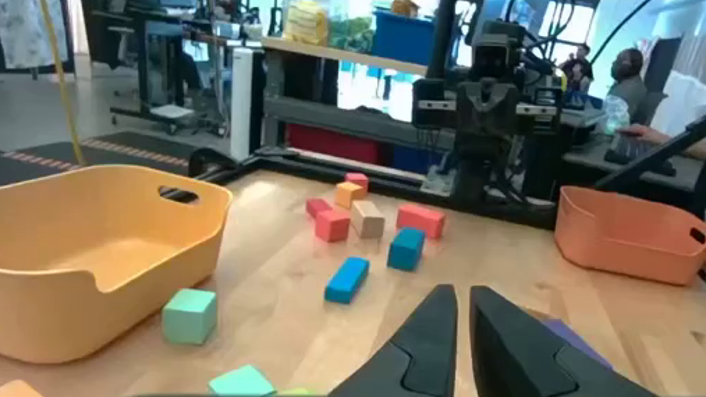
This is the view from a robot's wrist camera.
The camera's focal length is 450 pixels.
Operator: If one arm comes in from the left edge of the photo and another from the right, which arm is farther from the light blue cube located at (x=244, y=382), left or right?
Robot: Right.
Operator: A graduated filter darkens the photo progressively toward its top edge. Which of the light blue cube located at (x=244, y=382) or the light-blue cube located at (x=191, y=308) gets darkened more?
Robot: The light-blue cube.
